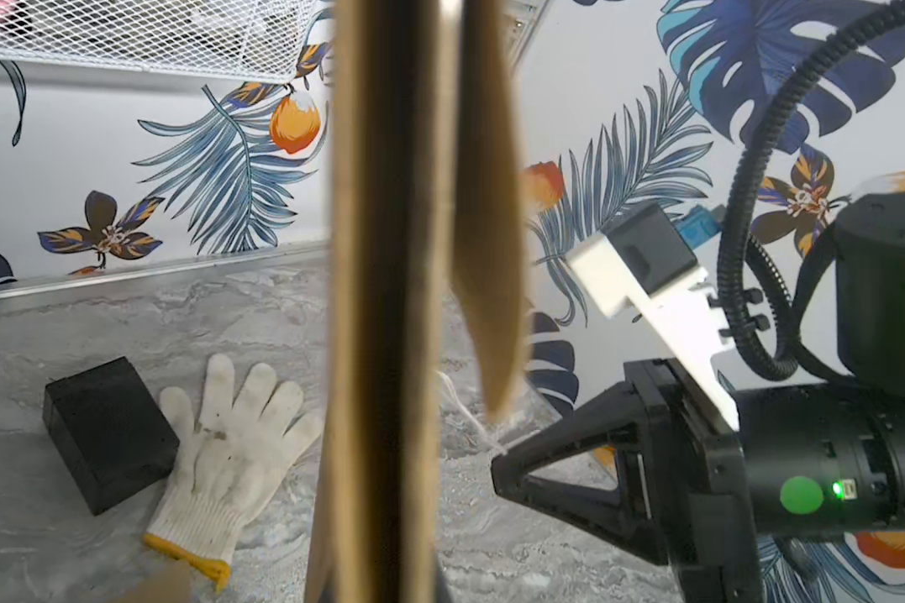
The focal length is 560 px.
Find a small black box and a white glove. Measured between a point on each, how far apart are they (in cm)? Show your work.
Small black box: at (113, 435), depth ≈ 46.6 cm
White glove: at (236, 456), depth ≈ 53.4 cm
Offset across the image ≈ 9.3 cm
Depth offset = 53.4 − 46.6 = 6.8 cm
Total distance = √(offset across the image² + depth offset²) = √(9.3² + 6.8²) = 11.5 cm
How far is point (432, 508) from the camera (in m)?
0.07
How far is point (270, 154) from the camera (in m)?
0.67
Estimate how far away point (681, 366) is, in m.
0.25
